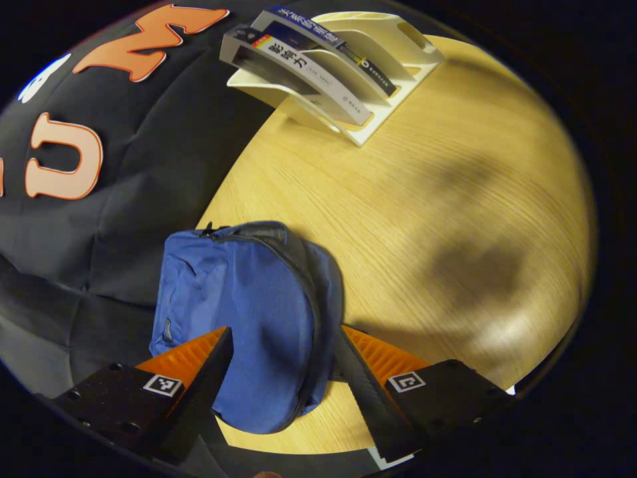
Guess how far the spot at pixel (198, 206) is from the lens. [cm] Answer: 63.4 centimetres
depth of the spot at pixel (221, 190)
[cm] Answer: 60.2 centimetres
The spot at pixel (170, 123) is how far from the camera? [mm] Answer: 396 millimetres
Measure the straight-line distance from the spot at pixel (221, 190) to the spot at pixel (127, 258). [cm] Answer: 45.9 centimetres
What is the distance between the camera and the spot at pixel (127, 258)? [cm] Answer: 52.3 centimetres
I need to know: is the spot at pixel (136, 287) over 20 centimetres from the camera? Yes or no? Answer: yes
